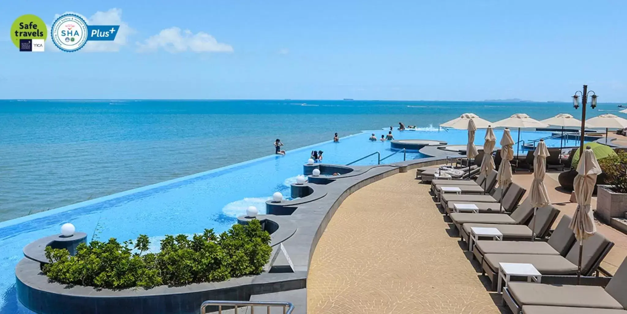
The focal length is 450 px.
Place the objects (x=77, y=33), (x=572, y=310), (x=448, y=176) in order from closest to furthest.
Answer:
(x=572, y=310) → (x=448, y=176) → (x=77, y=33)

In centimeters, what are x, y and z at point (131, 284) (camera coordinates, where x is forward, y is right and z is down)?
(597, -242, 170)

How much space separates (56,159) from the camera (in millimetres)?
29953

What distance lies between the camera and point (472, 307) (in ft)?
19.5

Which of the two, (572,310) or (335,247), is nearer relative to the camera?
(572,310)

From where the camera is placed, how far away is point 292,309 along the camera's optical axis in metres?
4.34

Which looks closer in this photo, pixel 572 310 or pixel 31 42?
pixel 572 310

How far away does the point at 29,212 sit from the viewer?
15820mm

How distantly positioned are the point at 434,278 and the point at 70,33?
17742 mm

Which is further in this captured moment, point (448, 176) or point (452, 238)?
point (448, 176)

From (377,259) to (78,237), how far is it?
18.4 ft

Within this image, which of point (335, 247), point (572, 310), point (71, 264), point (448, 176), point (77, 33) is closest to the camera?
point (572, 310)

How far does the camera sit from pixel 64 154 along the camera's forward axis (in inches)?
1288

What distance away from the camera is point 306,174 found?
19.3 m

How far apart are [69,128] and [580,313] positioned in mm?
66306

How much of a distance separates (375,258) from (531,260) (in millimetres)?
2450

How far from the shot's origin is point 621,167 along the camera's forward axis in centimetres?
1040

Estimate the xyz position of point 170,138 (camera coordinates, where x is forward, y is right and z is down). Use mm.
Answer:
(45469, -14458, -1848)

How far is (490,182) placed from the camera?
11797mm

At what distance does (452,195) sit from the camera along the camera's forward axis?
1106 cm

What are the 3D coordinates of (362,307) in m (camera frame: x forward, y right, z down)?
(5.91, 0.64, 1.98)

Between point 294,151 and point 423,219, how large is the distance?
1982 centimetres

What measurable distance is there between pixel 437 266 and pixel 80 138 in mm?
47107
